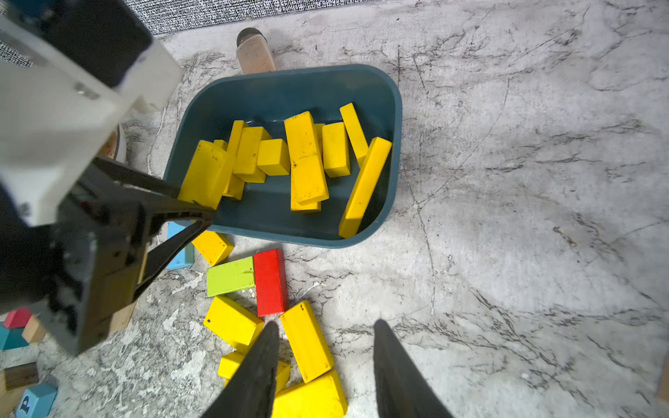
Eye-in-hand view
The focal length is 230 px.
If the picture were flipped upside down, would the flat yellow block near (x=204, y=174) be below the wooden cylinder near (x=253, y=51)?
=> no
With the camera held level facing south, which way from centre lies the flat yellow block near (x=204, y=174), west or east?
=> east
